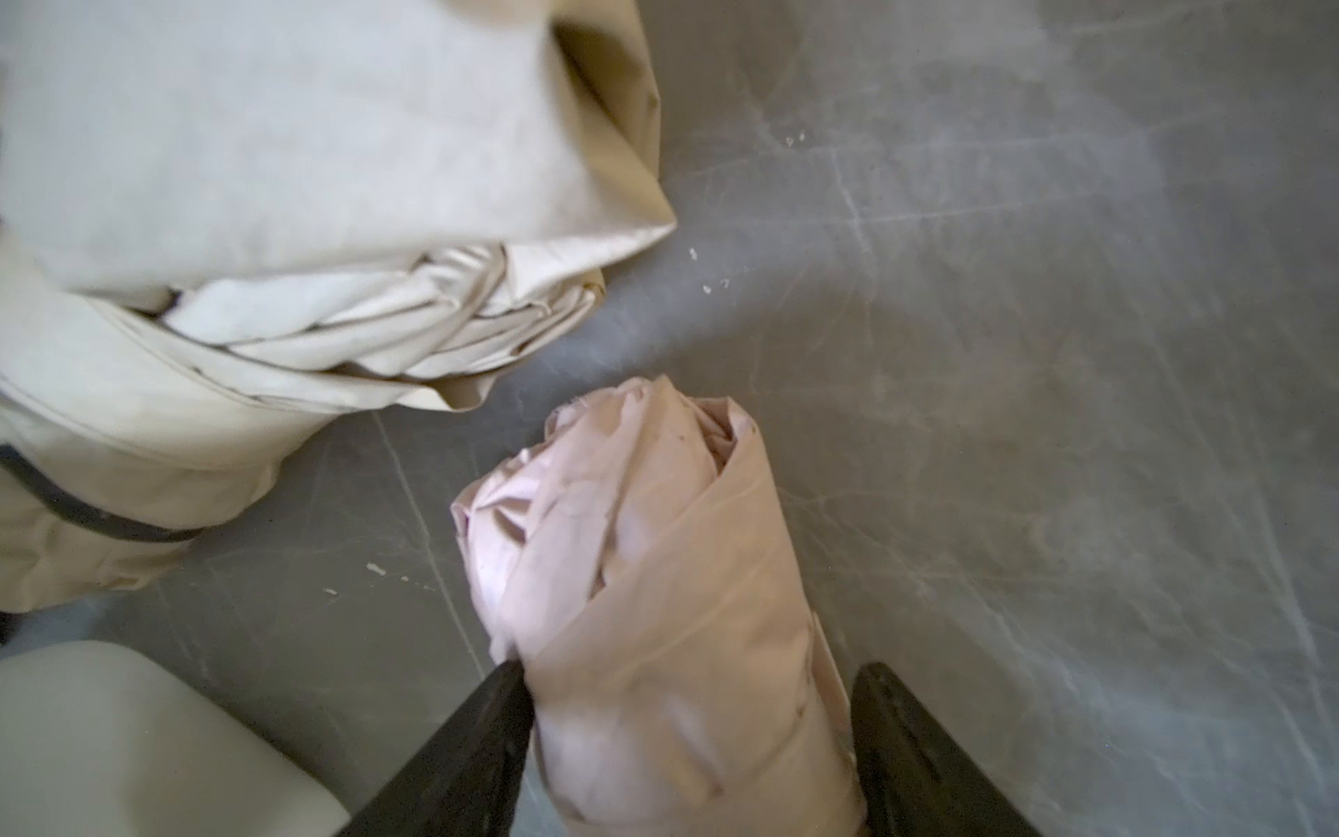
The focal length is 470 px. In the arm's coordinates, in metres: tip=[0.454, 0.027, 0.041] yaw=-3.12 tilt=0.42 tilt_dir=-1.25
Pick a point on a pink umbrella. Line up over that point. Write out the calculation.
Pink umbrella: pixel (653, 580)
Where the gripper would land: (685, 689)
Error right in the picture ≈ -0.003 m
Error up in the picture ≈ 0.027 m
Picture right, in the arm's axes = (cos(yaw), sin(yaw)) = (cos(-3.12), sin(-3.12)) = (-1.000, -0.022)
Picture up, in the arm's axes = (-sin(yaw), cos(yaw)) = (0.022, -1.000)
Move = error right * picture right + error up * picture up = -0.003 * (-1.000, -0.022) + 0.027 * (0.022, -1.000) = (0.004, -0.027) m
Target = tip + move = (0.454, 0.027) + (0.004, -0.027) = (0.458, 0.000) m
Length of the move = sqrt(0.004^2 + (-0.027)^2) = 0.027 m
Lined up before moving (within 0.02 m)? 0.027 >= 0.02, so no
